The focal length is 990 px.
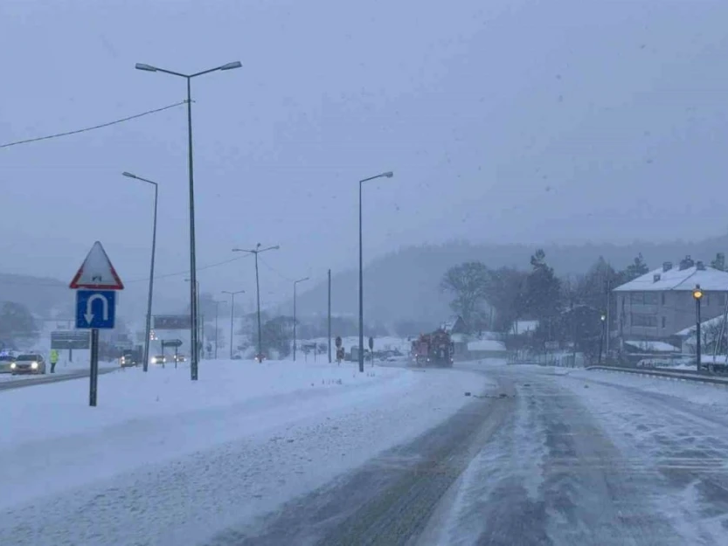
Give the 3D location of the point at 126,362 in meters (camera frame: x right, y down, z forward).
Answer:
(-17.35, 6.57, 71.78)

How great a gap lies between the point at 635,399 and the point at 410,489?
24134mm

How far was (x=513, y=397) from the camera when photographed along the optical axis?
1366 inches

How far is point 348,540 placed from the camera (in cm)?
897

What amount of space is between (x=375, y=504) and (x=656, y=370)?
4588cm

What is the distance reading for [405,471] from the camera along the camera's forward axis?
45.2 ft

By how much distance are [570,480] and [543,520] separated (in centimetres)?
309

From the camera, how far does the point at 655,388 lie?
45.9 metres

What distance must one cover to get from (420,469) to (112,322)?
549 cm

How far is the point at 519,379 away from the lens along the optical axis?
54.2 meters

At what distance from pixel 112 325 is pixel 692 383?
33.7 m

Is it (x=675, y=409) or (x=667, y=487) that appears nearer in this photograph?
(x=667, y=487)

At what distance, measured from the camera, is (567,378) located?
190ft

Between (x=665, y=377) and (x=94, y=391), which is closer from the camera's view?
(x=94, y=391)

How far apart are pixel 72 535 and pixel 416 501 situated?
12.6ft

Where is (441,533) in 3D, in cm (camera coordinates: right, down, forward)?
(73, 243, 921)

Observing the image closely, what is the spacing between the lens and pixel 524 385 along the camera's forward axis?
4516 cm

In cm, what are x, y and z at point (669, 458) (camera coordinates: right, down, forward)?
(479, 290, 1551)

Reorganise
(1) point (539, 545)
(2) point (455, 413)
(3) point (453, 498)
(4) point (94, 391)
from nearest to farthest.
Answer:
(1) point (539, 545), (3) point (453, 498), (4) point (94, 391), (2) point (455, 413)

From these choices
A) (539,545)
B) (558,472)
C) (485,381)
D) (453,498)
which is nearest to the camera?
(539,545)

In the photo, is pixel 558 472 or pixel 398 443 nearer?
pixel 558 472

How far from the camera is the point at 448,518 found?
9.98 metres

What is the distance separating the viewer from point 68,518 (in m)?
9.89
